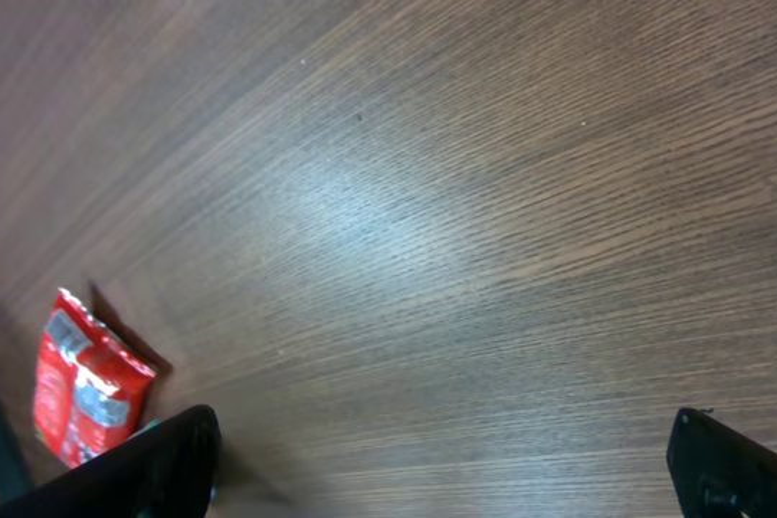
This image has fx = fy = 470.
(1) gap between jaw tips and the red packet? Use metres.
Solution: 0.361 m.
